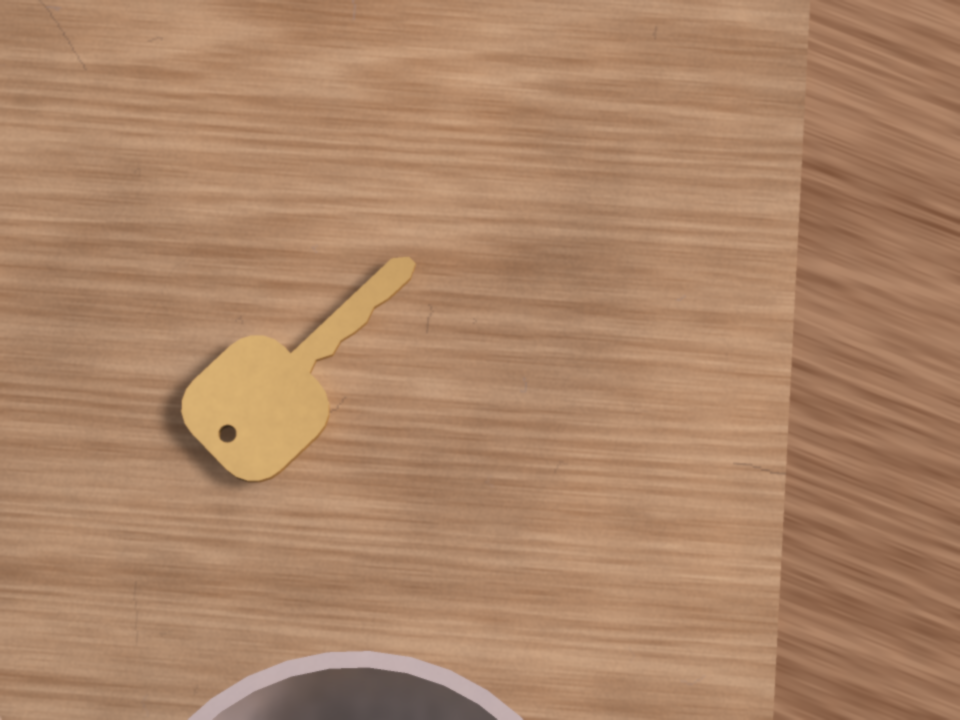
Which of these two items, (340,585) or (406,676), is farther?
(340,585)

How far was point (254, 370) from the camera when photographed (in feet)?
1.722

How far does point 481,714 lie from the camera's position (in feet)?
1.464

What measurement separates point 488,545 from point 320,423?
0.148 ft

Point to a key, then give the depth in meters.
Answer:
[278, 387], 0.524 meters

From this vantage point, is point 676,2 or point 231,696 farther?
point 676,2

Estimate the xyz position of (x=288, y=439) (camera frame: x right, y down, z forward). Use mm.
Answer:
(-42, 17, 522)

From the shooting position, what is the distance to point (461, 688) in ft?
1.449

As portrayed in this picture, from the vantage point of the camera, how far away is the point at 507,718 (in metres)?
0.441

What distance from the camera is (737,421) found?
527 millimetres

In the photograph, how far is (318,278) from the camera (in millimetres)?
532

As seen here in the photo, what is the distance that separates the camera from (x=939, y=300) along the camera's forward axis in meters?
0.533

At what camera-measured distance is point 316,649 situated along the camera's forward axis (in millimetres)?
518

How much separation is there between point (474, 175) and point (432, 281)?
0.026 metres

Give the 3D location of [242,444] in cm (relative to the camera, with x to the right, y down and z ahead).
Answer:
(-5.2, 1.8, 52.2)

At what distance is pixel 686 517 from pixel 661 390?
2.9 centimetres

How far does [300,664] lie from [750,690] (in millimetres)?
119
